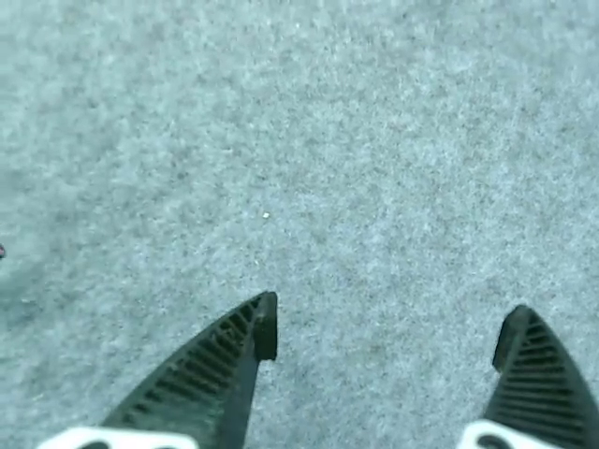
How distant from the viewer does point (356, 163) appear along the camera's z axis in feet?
0.549

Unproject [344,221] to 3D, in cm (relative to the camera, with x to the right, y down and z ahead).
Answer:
(1.3, -0.1, 16.3)

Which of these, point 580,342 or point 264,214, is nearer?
point 264,214

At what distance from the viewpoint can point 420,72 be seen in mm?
180

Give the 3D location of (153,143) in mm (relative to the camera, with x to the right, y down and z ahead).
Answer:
(-55, -29, 150)

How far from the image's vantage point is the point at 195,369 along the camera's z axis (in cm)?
9.4

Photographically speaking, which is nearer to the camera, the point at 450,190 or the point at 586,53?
the point at 450,190

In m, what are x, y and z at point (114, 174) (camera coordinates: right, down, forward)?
(-0.067, -0.017, 0.146)

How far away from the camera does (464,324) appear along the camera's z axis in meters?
0.171

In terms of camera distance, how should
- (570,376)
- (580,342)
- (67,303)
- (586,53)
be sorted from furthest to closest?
(586,53), (580,342), (67,303), (570,376)

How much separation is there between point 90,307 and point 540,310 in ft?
0.573

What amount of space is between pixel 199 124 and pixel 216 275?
0.055 m

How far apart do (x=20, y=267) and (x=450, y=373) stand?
0.518 feet

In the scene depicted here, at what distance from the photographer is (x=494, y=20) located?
0.193 meters

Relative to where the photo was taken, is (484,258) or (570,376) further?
(484,258)

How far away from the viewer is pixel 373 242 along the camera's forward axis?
6.49 inches

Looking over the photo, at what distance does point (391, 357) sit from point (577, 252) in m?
0.099

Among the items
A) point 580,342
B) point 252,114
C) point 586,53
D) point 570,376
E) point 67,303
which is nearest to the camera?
point 570,376

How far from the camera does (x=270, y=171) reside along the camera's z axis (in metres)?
0.159

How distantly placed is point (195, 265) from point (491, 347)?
122 mm

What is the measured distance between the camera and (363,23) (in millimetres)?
177

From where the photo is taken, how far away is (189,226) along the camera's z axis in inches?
5.88

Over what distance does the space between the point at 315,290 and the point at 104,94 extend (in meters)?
0.103
